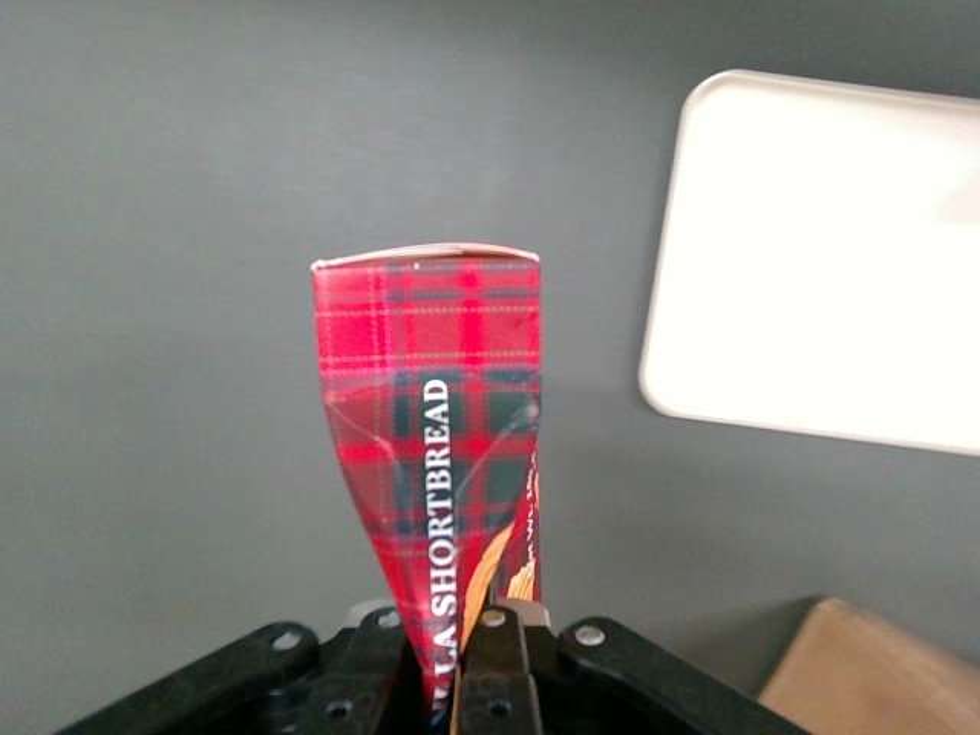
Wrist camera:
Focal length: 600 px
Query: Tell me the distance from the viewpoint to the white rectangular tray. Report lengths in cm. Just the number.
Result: 46.6
